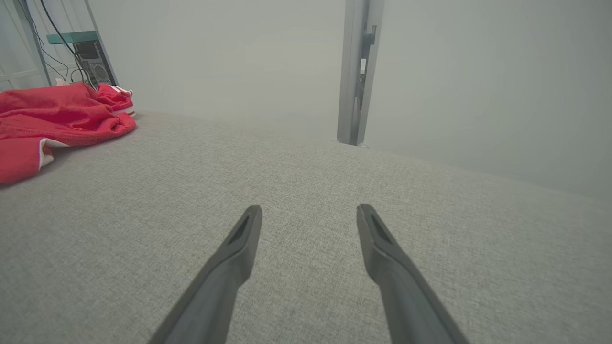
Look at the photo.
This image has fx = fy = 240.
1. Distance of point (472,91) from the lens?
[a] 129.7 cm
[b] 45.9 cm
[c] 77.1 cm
b
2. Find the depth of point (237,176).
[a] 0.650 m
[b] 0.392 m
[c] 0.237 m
c
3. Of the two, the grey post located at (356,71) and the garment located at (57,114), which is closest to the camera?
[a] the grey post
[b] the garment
b
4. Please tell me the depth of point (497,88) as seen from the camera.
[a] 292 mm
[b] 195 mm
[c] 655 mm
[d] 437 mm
d
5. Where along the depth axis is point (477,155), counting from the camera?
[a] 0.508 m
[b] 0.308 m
a
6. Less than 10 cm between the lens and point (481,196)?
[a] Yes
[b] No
b
